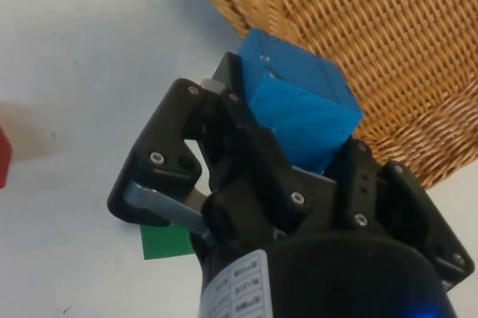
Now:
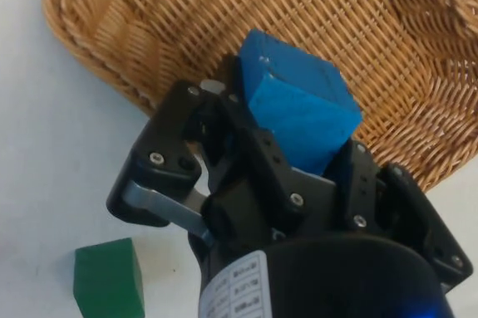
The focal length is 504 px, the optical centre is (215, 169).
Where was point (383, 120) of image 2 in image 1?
[443, 93]
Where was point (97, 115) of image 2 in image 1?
[187, 58]
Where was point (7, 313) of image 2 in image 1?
[59, 240]
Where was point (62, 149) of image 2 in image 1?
[148, 87]
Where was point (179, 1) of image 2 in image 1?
out of view
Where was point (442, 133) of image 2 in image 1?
out of view
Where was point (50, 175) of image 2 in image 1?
[130, 111]
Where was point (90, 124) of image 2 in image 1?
[178, 66]
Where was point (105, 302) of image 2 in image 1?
[166, 236]
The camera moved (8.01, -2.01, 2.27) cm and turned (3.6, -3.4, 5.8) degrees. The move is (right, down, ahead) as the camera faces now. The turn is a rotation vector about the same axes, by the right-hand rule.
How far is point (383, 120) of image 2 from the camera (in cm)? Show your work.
Same point in image 1: (443, 93)
Lens distortion: small
With the camera's turn undone = (443, 93) rotated by (-3.6, 3.4, -5.8) degrees = (470, 99)
Parallax in x = 470 - 383 = 87 px
Pixels from centre = 470 - 215 = 255 px
Depth = (focal length * move right - pixels from centre * move ahead) / parallax = (504 * 8.01 - 255 * 2.27) / 87 = (4037.04 - 578.85) / 87 = 3458.19 / 87 = 39.7 cm
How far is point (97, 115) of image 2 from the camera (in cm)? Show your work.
Same point in image 1: (187, 58)
Lens distortion: small
With the camera's turn undone = (187, 58) rotated by (-3.6, 3.4, -5.8) degrees = (208, 93)
Parallax in x = 208 - 97 = 111 px
Pixels from centre = 208 - 215 = -7 px
Depth = (focal length * move right - pixels from centre * move ahead) / parallax = (504 * 8.01 - (-7) * 2.27) / 111 = (4037.04 - (-15.89)) / 111 = 4052.93 / 111 = 36.5 cm
